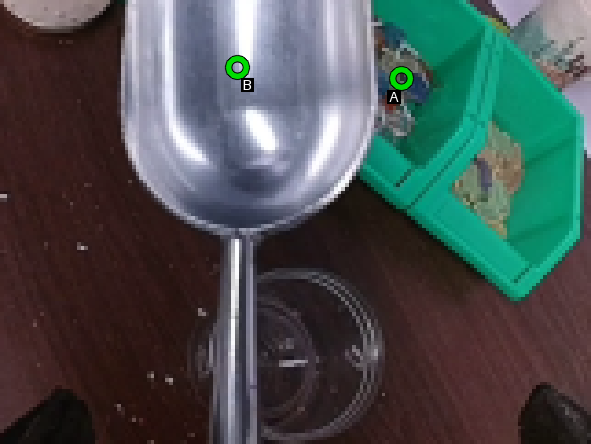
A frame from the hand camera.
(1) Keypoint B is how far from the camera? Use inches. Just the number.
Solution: 5.1
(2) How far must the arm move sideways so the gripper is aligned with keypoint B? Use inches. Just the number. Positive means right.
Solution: -0.7
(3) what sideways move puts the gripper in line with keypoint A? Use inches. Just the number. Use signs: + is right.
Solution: +3.3
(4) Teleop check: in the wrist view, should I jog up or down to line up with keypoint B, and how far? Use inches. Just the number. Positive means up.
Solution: +2.2
